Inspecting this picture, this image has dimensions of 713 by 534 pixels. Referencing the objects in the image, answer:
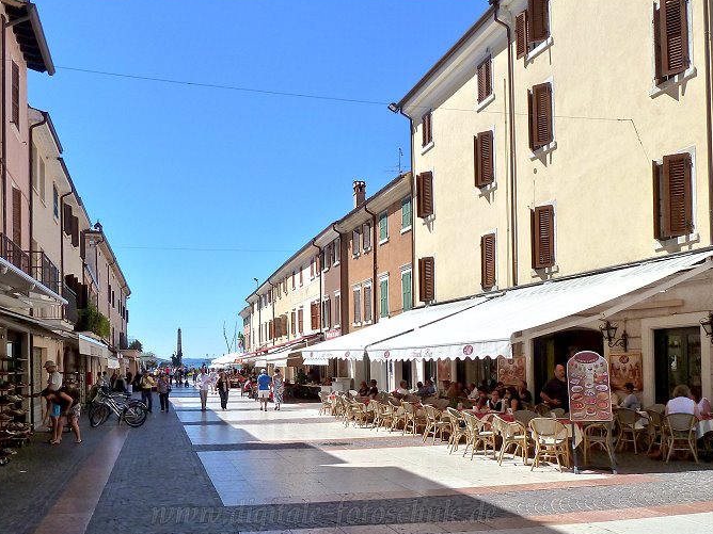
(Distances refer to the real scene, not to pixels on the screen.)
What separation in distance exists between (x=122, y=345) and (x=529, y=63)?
150 ft

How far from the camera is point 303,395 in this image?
42.8 m

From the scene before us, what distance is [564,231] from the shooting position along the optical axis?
60.9 feet

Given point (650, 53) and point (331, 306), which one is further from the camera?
point (331, 306)

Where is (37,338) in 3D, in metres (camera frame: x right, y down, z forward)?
(-8.46, 1.90, 22.05)

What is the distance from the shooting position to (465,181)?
2367 centimetres

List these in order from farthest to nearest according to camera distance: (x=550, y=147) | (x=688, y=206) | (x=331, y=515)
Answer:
(x=550, y=147) > (x=688, y=206) > (x=331, y=515)

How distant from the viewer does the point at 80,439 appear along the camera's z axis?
19087mm

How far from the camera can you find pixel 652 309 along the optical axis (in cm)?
1539

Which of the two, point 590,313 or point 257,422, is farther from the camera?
point 257,422

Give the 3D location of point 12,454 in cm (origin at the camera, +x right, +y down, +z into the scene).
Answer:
(-601, 328, 1449)

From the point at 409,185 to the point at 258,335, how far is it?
152 ft

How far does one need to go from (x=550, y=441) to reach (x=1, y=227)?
11.9m

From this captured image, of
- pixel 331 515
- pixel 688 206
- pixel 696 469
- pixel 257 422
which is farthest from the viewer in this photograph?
pixel 257 422

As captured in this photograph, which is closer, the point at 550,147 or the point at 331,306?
the point at 550,147

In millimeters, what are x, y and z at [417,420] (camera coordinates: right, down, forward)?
(1379, 3467, 19116)

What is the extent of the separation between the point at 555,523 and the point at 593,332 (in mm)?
9958

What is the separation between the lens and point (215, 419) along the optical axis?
26.2 meters

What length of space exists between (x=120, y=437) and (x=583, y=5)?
46.6 feet

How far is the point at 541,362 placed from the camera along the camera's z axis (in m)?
20.3

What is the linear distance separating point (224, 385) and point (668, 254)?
784 inches

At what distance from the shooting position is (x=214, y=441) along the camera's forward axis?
1819 cm

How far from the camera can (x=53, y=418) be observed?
59.7 feet
